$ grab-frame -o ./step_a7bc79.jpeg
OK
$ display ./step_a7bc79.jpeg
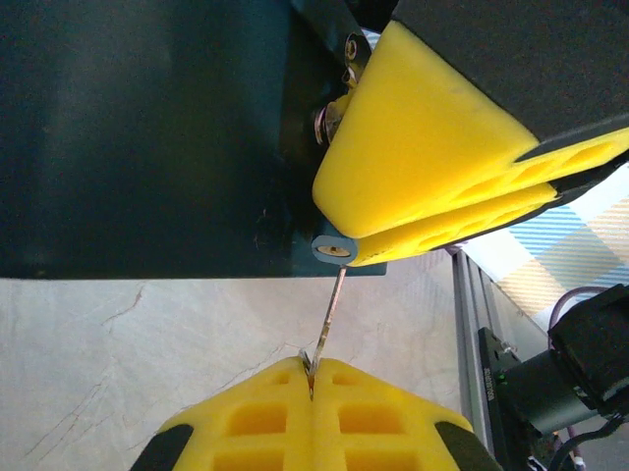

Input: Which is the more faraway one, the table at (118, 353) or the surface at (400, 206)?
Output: The table at (118, 353) is the farther one.
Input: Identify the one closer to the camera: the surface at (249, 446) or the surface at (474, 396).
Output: That would be the surface at (249, 446).
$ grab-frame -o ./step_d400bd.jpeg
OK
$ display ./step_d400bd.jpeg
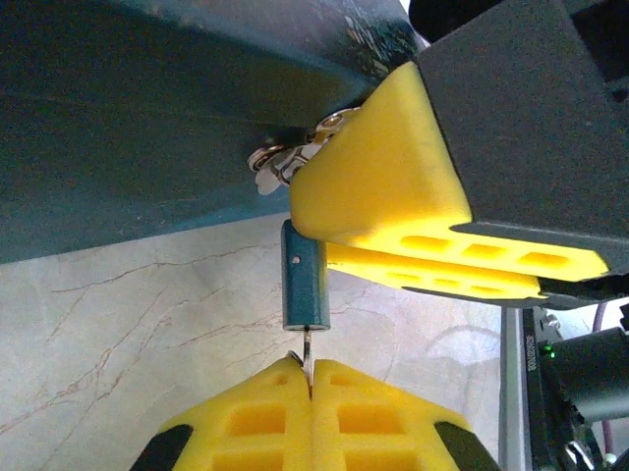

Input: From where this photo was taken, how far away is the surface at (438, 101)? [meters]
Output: About 0.068 m from the camera.
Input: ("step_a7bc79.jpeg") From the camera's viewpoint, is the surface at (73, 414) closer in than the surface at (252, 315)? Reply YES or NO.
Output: YES
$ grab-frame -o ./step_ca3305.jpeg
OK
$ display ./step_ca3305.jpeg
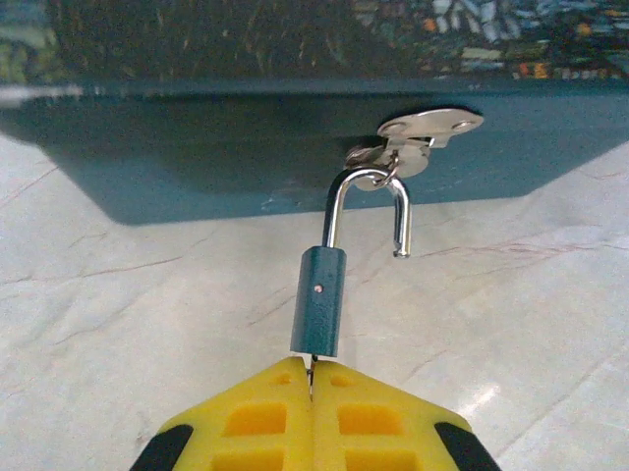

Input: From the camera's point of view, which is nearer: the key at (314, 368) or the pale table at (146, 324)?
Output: Going with the key.
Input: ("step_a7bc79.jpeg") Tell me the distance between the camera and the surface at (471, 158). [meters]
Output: Approximately 0.062 m.
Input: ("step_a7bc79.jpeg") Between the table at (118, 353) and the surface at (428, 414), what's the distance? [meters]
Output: The distance is about 0.140 m.
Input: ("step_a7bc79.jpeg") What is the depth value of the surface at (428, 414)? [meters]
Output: I'd say 0.066 m.
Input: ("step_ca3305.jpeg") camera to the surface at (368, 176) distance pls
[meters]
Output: It's 0.095 m away.
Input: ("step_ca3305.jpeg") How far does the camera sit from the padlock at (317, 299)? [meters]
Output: 0.088 m, roughly.
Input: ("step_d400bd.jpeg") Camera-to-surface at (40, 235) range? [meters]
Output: About 0.080 m.
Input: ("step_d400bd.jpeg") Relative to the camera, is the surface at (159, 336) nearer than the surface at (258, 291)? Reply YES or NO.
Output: YES
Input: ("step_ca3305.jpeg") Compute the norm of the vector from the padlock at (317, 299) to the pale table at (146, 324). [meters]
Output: Just about 0.063 m.
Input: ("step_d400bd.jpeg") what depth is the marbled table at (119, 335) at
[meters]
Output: Looks like 0.095 m.
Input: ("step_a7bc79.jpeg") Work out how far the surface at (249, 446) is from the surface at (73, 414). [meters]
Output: They're about 0.113 m apart.
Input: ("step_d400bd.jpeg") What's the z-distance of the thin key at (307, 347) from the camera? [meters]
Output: Maybe 0.091 m.
